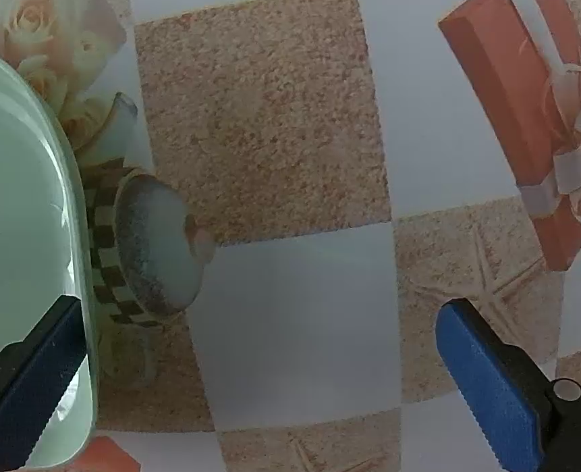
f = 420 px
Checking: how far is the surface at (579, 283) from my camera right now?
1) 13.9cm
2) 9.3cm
1
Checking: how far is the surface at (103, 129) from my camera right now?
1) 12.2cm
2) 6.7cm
1
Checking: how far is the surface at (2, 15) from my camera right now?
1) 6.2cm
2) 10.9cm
2
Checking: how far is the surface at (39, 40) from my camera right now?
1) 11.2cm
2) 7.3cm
1
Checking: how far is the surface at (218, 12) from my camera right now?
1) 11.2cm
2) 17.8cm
1
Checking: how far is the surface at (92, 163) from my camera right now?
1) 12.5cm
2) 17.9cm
1
